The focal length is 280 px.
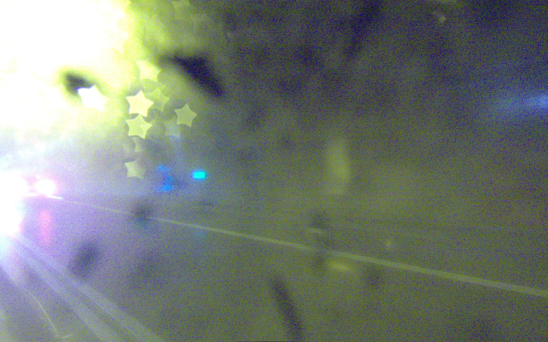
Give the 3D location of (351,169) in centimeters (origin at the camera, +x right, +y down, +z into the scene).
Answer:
(270, -1, 944)

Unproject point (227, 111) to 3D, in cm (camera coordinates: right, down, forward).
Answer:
(-193, -256, 1290)

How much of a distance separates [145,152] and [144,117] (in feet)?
9.06

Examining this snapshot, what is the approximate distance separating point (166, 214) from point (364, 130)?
24.8ft

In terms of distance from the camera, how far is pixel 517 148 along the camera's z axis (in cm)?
668

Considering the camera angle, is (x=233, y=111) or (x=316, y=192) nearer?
(x=316, y=192)

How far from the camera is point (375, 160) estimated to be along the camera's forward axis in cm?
890

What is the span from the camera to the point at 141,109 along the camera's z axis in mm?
15006

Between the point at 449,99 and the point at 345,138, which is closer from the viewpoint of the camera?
the point at 449,99

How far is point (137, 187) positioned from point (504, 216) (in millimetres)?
17300

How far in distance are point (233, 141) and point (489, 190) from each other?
960cm

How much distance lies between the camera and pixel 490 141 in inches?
277

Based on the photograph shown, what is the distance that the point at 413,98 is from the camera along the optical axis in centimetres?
805

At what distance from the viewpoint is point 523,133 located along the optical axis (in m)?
6.61

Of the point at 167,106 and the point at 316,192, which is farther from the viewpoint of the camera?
the point at 167,106

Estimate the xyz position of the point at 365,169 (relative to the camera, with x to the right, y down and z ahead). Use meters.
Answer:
(3.07, -0.02, 9.10)

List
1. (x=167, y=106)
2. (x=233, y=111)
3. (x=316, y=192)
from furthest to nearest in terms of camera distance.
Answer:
(x=167, y=106)
(x=233, y=111)
(x=316, y=192)

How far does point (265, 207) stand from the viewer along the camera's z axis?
432 inches

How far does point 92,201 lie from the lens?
16.3 metres

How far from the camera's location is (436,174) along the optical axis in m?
7.78

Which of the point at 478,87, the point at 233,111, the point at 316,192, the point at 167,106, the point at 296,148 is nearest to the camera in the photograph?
the point at 478,87

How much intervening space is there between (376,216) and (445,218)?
68.7 inches

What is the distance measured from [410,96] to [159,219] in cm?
862
